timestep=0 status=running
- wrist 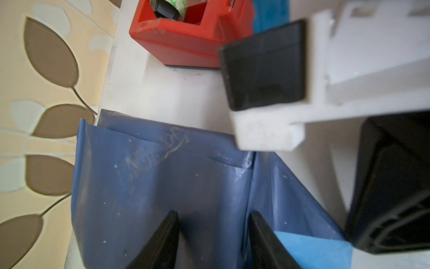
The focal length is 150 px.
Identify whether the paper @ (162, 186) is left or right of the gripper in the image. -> left
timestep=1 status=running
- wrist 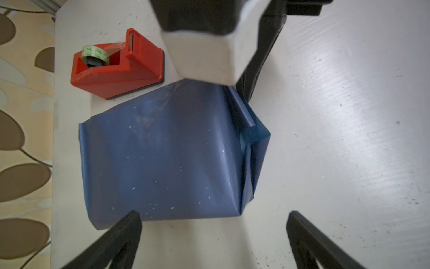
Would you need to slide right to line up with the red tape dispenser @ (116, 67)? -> nope
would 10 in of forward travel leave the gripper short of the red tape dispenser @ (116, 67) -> nope
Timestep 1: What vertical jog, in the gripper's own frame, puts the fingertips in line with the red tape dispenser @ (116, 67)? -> up 2.7 in
